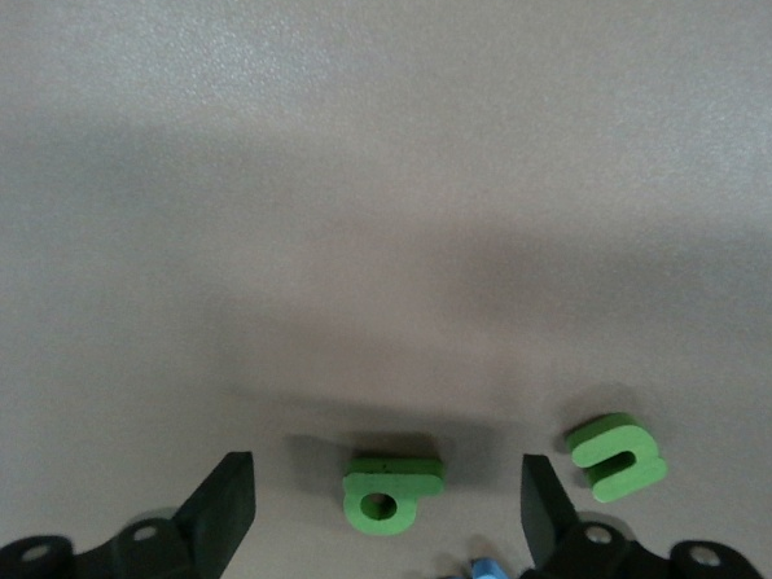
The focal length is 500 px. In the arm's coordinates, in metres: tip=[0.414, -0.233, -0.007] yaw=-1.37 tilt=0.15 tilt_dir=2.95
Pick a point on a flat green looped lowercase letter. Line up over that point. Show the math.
Flat green looped lowercase letter: pixel (387, 491)
Spot straight below the gripper: (387, 486)
Error right in the image ~ 0.001 m
Error up in the image ~ 0.001 m
Image right, in the arm's axes = (cos(yaw), sin(yaw)) = (cos(-1.37), sin(-1.37)) = (0.199, -0.980)
Image up, in the arm's axes = (-sin(yaw), cos(yaw)) = (0.980, 0.199)
Move = error right * image right + error up * image up = 0.001 * (0.199, -0.980) + 0.001 * (0.980, 0.199) = (0.001, -0.001) m
Goal = tip + move = (0.414, -0.233) + (0.001, -0.001) = (0.415, -0.234) m
Distance to move = sqrt(0.001**2 + (-0.001)**2) = 0.001 m
Lined up already (within 0.02 m)? 0.001 < 0.02, so yes
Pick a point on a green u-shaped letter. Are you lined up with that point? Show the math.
Green u-shaped letter: pixel (617, 456)
Spot straight below the gripper: (387, 486)
Error right in the image ~ 0.074 m
Error up in the image ~ 0.011 m
Image right, in the arm's axes = (cos(yaw), sin(yaw)) = (cos(-1.37), sin(-1.37)) = (0.199, -0.980)
Image up, in the arm's axes = (-sin(yaw), cos(yaw)) = (0.980, 0.199)
Move = error right * image right + error up * image up = 0.074 * (0.199, -0.980) + 0.011 * (0.980, 0.199) = (0.026, -0.070) m
Goal = tip + move = (0.414, -0.233) + (0.026, -0.070) = (0.440, -0.303) m
Distance to move = sqrt(0.026**2 + (-0.070)**2) = 0.075 m
Lined up (within 0.02 m)? 0.075 >= 0.02, so no
